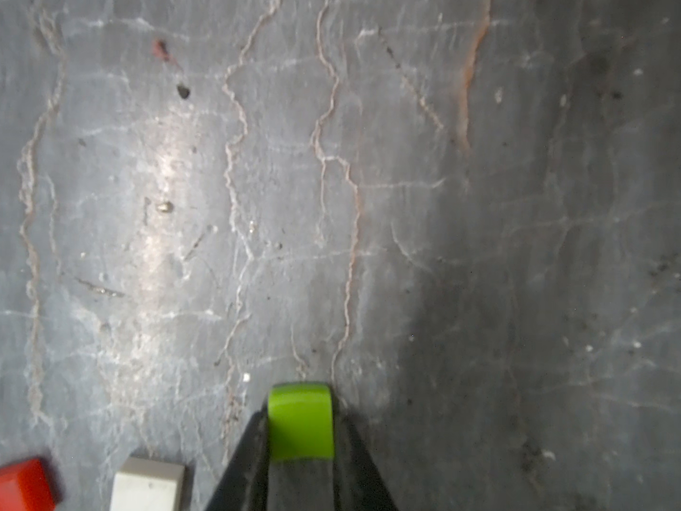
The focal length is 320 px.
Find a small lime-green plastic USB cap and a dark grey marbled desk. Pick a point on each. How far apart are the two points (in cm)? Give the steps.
Small lime-green plastic USB cap: at (300, 425), depth: about 8.9 cm
Dark grey marbled desk: at (310, 182), depth: about 9.3 cm
Gap across the image: about 6.3 cm
Depth gap = 9.3 - 8.9 = 0.4 cm
Straight-line distance = sqrt(gap across the image^2 + depth gap^2) = sqrt(6.3^2 + 0.4^2) = 6.3 cm
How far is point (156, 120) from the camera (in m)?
0.090
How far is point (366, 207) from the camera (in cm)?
9.3
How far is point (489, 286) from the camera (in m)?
0.096
